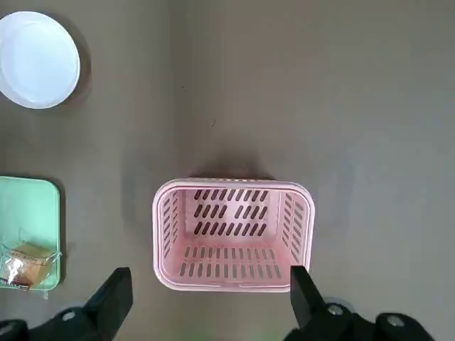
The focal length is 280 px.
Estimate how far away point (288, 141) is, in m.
0.596
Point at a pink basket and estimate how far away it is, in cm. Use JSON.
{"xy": [228, 234], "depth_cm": 63.2}
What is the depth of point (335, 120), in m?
0.589
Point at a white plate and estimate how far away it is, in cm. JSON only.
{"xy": [40, 63], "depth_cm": 55.8}
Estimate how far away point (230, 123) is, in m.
0.589
